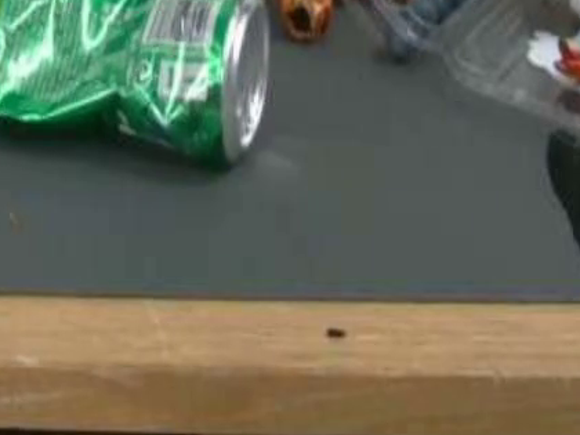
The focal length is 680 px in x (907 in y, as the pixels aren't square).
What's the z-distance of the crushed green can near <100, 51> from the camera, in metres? It's roughly 0.277m from the lens.
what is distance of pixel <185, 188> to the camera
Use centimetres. It's roughly 27.0cm from the lens.
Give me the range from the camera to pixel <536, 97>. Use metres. It's about 0.324m away.
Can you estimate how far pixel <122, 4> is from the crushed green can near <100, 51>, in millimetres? My estimate is 18mm.
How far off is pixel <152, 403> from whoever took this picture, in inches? I'd say 8.4in.
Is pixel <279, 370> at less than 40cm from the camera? yes
